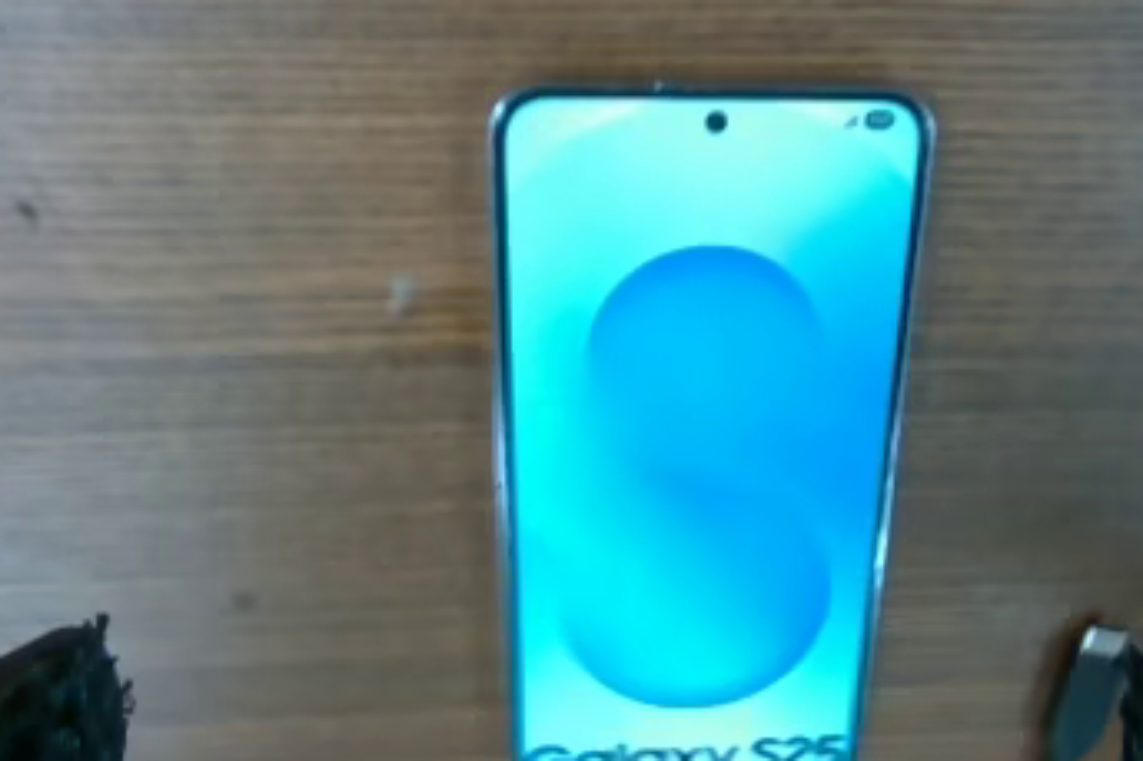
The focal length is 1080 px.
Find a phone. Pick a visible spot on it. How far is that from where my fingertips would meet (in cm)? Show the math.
Where the fingertips would meet: at (635, 697), depth ≈ 9.5 cm
Phone: at (706, 211), depth ≈ 17.7 cm
Ahead = object depth - fingertip depth = 17.7 - 9.5 = 8.2 cm
Right of the fingertips ≈ 1.1 cm
Down from the fingertips ≈ -5.1 cm
Straight-line distance = sqrt(ahead^2 + right^2 + down^2) = sqrt(8.2^2 + 1.1^2 + (-5.1)^2) = 9.7 cm
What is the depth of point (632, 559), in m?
0.199
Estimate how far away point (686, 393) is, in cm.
19.0
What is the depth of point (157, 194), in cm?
17.5
